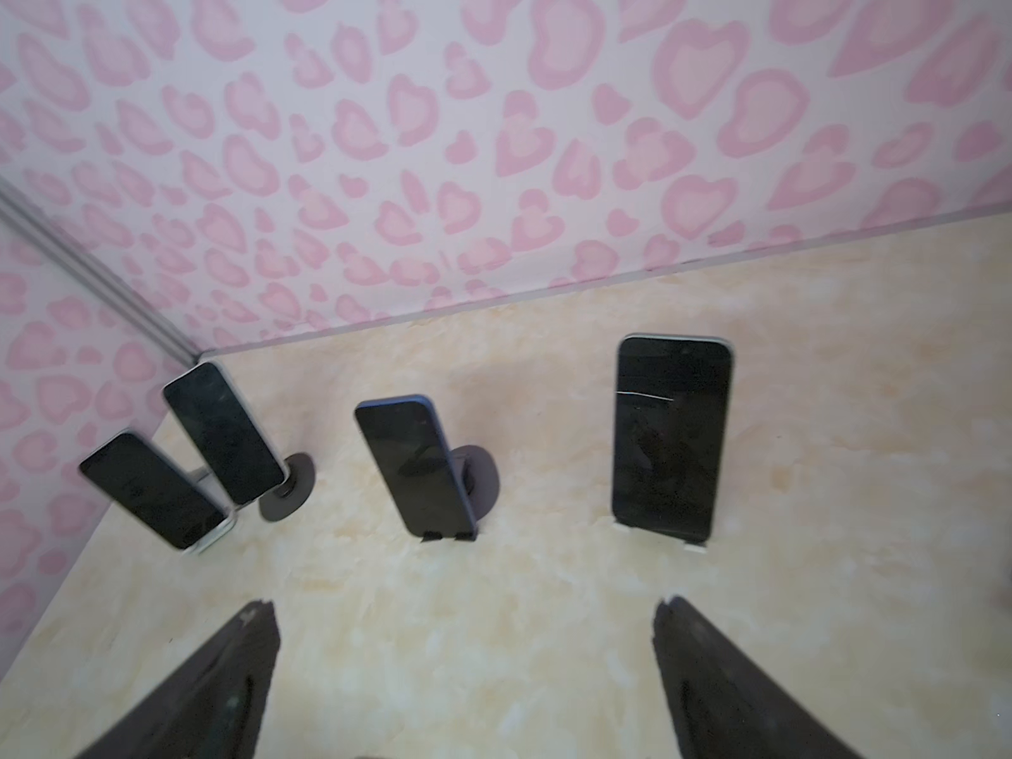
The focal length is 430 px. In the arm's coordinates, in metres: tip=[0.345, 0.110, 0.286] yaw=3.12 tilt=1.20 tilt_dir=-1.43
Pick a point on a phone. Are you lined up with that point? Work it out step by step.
Phone: pixel (674, 372)
Where the gripper would land, going straight down: (613, 719)
Error right in the picture: about 0.093 m
Error up in the picture: about 0.163 m
Picture right, in the arm's axes = (cos(yaw), sin(yaw)) = (cos(3.12), sin(3.12)) = (-1.000, 0.022)
Picture up, in the arm's axes = (-sin(yaw), cos(yaw)) = (-0.022, -1.000)
Move = error right * picture right + error up * picture up = 0.093 * (-1.000, 0.022) + 0.163 * (-0.022, -1.000) = (-0.097, -0.161) m
Goal = tip + move = (0.345, 0.110) + (-0.097, -0.161) = (0.248, -0.051) m
Distance to move = sqrt((-0.097)^2 + (-0.161)^2) = 0.188 m
Lined up (within 0.02 m)? 0.188 >= 0.02, so no
